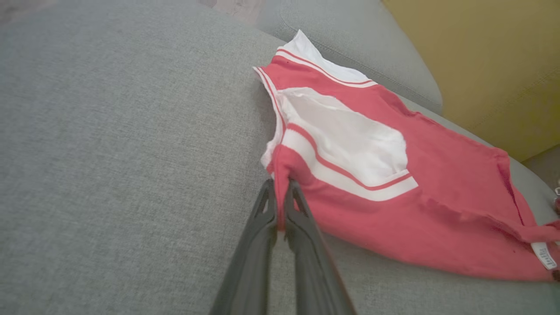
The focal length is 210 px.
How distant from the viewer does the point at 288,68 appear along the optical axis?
0.838 ft

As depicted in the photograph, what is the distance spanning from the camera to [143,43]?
202 millimetres

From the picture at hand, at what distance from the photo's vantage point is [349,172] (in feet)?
0.568

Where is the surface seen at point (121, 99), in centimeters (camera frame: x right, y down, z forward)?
(-11.9, -5.1, 15.8)

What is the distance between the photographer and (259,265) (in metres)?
0.062

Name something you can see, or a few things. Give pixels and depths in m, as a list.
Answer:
- yellow wall (490, 52): 0.562 m

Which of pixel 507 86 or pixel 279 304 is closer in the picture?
pixel 279 304

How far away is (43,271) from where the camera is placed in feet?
0.316

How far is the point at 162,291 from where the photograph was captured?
4.33 inches

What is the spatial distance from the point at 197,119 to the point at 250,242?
0.134 m

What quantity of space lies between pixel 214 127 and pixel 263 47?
167 mm

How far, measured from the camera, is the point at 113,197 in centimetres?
12.3

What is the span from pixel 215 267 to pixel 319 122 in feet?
0.454

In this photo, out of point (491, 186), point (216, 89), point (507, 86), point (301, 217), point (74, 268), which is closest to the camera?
point (301, 217)

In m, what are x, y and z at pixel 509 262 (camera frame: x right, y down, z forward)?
(0.243, 0.101, 0.210)

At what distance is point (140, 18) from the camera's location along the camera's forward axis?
226 millimetres

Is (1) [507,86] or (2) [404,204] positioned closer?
(2) [404,204]

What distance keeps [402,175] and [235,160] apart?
151 mm
